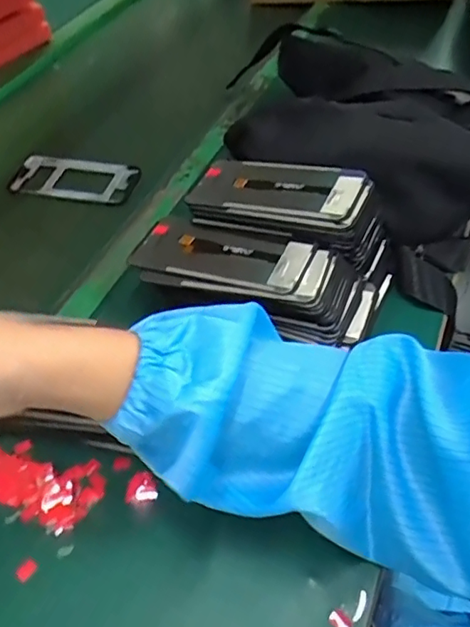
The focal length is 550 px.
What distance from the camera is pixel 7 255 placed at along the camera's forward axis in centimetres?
63.2

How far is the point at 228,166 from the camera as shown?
534 millimetres

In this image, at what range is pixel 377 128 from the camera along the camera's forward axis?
50.3 centimetres

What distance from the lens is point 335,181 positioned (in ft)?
1.59

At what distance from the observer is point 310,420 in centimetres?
32.1

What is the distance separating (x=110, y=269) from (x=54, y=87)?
1.586 ft

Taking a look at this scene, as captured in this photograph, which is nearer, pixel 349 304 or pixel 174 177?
pixel 349 304

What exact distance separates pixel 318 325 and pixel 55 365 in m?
0.23

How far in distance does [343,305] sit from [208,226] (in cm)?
14.7

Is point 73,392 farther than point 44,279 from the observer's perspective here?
No

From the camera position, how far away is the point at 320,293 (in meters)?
0.43

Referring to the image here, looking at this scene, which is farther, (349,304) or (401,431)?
(349,304)

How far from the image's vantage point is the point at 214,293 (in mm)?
454

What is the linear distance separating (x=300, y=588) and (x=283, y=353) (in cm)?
16.1

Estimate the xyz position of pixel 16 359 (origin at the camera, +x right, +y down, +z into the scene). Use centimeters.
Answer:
(-10.5, 2.2, 26.0)

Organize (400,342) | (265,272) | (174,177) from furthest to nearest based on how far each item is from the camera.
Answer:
(174,177), (265,272), (400,342)

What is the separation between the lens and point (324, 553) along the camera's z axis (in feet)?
1.20

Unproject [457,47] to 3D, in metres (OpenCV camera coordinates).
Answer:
(0.336, -0.402, 0.843)

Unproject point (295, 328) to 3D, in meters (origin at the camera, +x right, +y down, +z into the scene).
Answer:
(0.049, 0.012, 0.446)

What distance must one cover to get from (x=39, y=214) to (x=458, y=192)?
18.16 inches

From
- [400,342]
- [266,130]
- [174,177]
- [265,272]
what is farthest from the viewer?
[174,177]

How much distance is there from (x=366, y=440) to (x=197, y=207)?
275mm

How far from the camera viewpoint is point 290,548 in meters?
0.37
